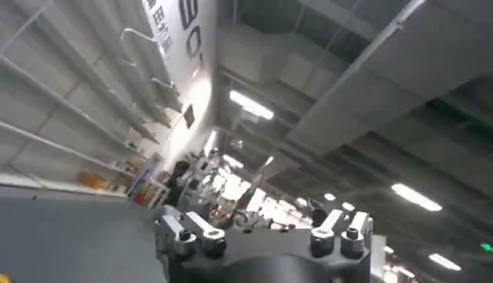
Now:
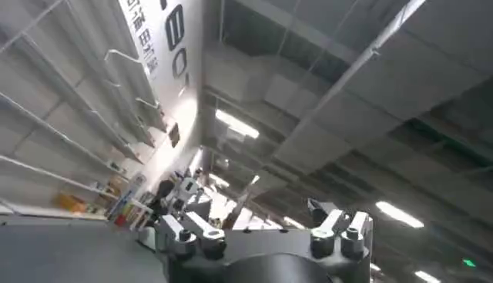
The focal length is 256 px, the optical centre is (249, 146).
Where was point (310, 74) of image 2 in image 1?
[327, 53]
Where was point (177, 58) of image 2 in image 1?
[191, 38]
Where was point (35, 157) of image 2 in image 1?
[58, 135]
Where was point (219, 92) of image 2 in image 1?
[234, 73]
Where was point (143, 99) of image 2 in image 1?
[158, 79]
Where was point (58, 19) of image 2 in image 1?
out of view
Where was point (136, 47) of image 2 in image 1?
[151, 25]
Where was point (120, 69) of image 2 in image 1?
[135, 48]
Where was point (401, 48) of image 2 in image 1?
[427, 21]
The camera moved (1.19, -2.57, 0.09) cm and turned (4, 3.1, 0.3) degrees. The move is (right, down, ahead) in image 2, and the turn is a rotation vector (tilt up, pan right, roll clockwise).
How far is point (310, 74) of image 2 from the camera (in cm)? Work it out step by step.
Same point in image 1: (327, 53)
Lens distortion: small
Without the rotation = (327, 53) rotated by (-4, -3.1, -0.3) degrees = (310, 74)
Parallax in x = 310 − 310 = 0 px, too small to triangulate
Depth ≈ 411.9 cm
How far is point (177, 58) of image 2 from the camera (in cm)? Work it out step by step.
Same point in image 1: (191, 38)
Lens distortion: small
Without the rotation = (191, 38) rotated by (-4, -3.1, -0.3) degrees = (177, 58)
Parallax in x = 177 − 177 = 0 px, too small to triangulate
Depth ≈ 372.8 cm
